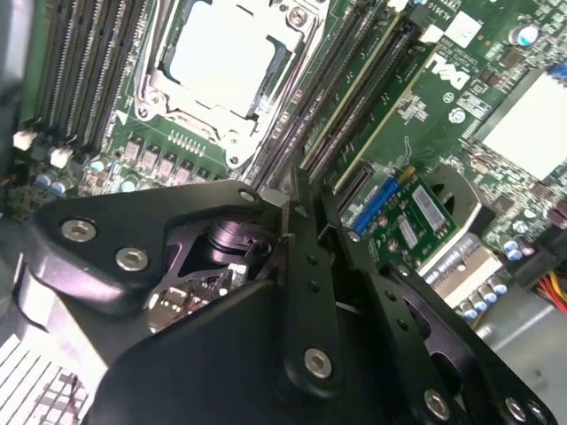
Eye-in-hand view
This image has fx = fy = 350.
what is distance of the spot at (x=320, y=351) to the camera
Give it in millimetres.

It's roughly 68 millimetres from the lens.

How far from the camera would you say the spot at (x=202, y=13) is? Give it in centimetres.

Roughly 16.2 centimetres from the viewpoint.

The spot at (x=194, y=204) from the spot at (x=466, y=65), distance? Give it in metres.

About 0.156 metres, straight-line.

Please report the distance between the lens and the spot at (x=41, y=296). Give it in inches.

The camera is 2.7 inches from the spot at (x=41, y=296).

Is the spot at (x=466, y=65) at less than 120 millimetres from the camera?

No.

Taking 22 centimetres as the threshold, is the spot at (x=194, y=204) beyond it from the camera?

No.

